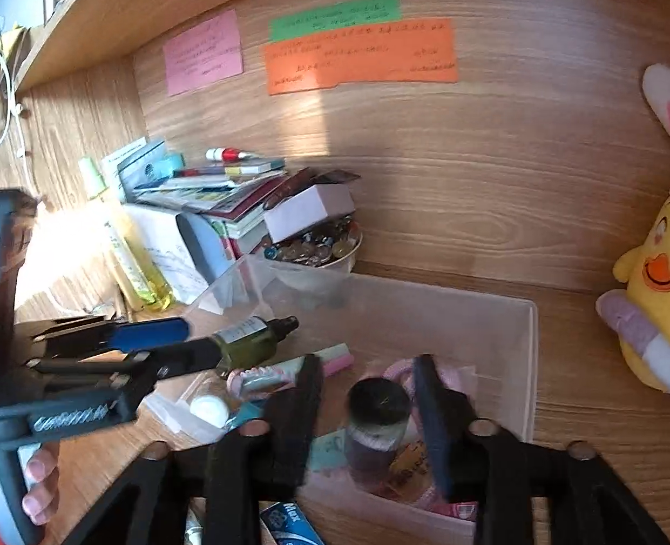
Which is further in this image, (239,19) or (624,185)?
(239,19)

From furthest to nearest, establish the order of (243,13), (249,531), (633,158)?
(243,13) → (633,158) → (249,531)

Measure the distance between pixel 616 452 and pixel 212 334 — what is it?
0.331 meters

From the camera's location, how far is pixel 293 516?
17.2cm

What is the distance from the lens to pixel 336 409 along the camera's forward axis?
0.787 ft

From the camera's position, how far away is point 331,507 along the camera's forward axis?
18.0cm

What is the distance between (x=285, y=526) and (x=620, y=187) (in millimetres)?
396

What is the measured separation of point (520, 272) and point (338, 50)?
306mm

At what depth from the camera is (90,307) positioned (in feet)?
1.345

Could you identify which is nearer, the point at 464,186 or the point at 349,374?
the point at 349,374

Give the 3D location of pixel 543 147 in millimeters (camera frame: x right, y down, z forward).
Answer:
(190, -119, 248)

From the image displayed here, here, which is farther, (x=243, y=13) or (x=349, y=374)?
(x=243, y=13)

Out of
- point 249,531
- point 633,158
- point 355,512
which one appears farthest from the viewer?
point 633,158

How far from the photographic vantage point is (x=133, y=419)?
0.107 m

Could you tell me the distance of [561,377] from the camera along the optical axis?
224mm

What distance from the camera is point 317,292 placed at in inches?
11.79

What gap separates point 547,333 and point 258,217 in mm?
317

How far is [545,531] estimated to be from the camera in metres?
0.130

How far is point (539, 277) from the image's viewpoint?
1.048 ft

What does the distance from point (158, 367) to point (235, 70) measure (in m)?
0.351

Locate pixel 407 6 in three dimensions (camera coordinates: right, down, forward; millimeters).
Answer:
(59, -245, 229)

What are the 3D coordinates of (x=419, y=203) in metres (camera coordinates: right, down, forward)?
(0.089, -0.074, 0.341)

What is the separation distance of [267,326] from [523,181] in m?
0.274
